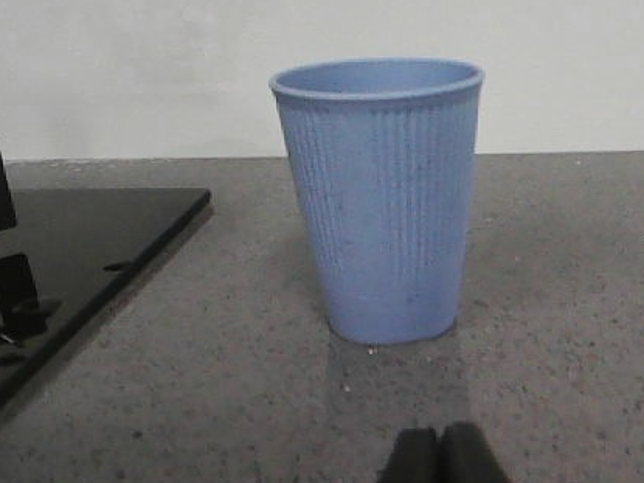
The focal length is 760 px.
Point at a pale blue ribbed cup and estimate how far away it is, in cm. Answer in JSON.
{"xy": [380, 199], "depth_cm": 27.0}
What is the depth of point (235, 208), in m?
0.48
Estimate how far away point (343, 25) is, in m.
0.55
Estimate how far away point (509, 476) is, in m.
0.24
